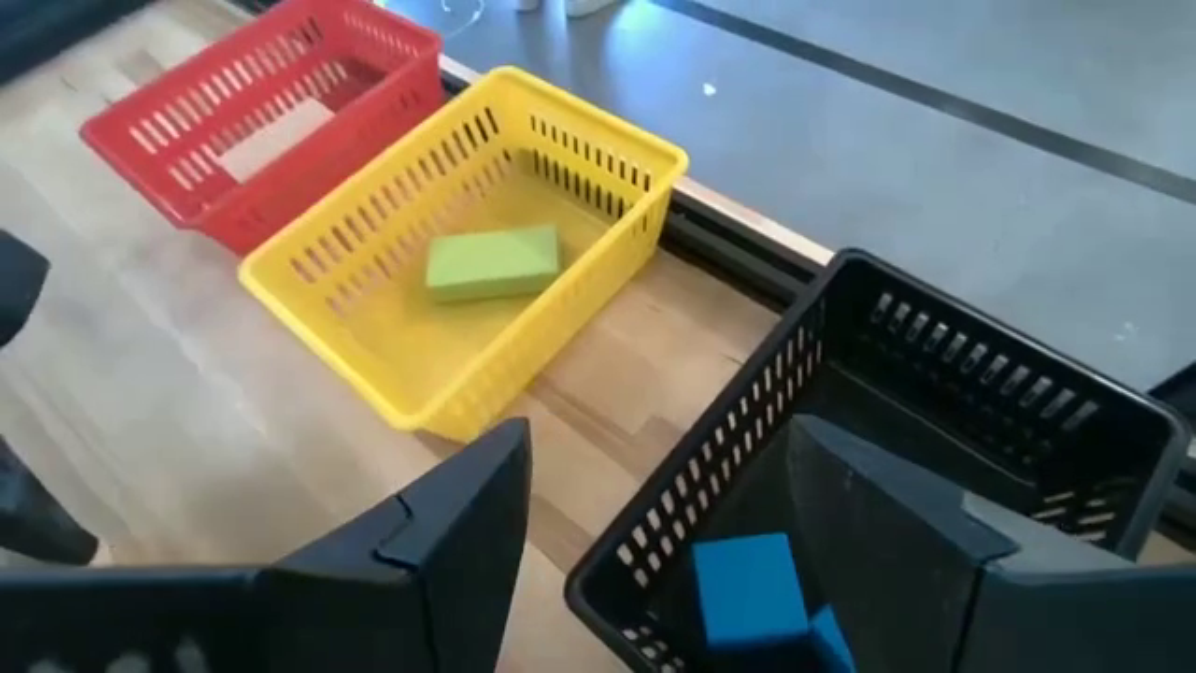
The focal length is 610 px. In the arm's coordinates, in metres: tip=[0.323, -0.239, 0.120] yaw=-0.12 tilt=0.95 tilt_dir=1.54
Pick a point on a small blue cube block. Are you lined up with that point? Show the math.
Small blue cube block: pixel (750, 587)
Spot straight below the gripper: (679, 588)
Offset right in the picture ≈ 0.022 m
Offset up in the picture ≈ -0.006 m
Picture right, in the arm's axes = (cos(yaw), sin(yaw)) = (cos(-0.12), sin(-0.12)) = (0.993, -0.120)
Picture up, in the arm's axes = (-sin(yaw), cos(yaw)) = (0.120, 0.993)
Move = offset right · picture right + offset up · picture up = 0.022 · (0.993, -0.120) + (-0.006) · (0.120, 0.993) = (0.021, -0.009) m
Goal = tip + move = (0.323, -0.239) + (0.021, -0.009) = (0.344, -0.248) m
Distance to move = √(0.021² + (-0.009)²) = 0.023 m
Lined up (within 0.02 m)? 0.023 ≥ 0.02, so no
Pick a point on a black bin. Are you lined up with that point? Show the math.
Black bin: pixel (882, 357)
Spot straight below the gripper: (679, 588)
Offset right in the picture ≈ 0.083 m
Offset up in the picture ≈ 0.079 m
Picture right, in the arm's axes = (cos(yaw), sin(yaw)) = (cos(-0.12), sin(-0.12)) = (0.993, -0.120)
Picture up, in the arm's axes = (-sin(yaw), cos(yaw)) = (0.120, 0.993)
Move = offset right · picture right + offset up · picture up = 0.083 · (0.993, -0.120) + 0.079 · (0.120, 0.993) = (0.092, 0.068) m
Goal = tip + move = (0.323, -0.239) + (0.092, 0.068) = (0.415, -0.171) m
Distance to move = √(0.092² + 0.068²) = 0.114 m
Lined up (within 0.02 m)? 0.114 ≥ 0.02, so no
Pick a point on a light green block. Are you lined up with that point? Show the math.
Light green block: pixel (488, 264)
Spot straight below the gripper: (679, 588)
Offset right in the picture ≈ -0.078 m
Offset up in the picture ≈ 0.136 m
Picture right, in the arm's axes = (cos(yaw), sin(yaw)) = (cos(-0.12), sin(-0.12)) = (0.993, -0.120)
Picture up, in the arm's axes = (-sin(yaw), cos(yaw)) = (0.120, 0.993)
Move = offset right · picture right + offset up · picture up = -0.078 · (0.993, -0.120) + 0.136 · (0.120, 0.993) = (-0.061, 0.144) m
Goal = tip + move = (0.323, -0.239) + (-0.061, 0.144) = (0.262, -0.095) m
Distance to move = √((-0.061)² + 0.144²) = 0.156 m
Lined up (within 0.02 m)? 0.156 ≥ 0.02, so no
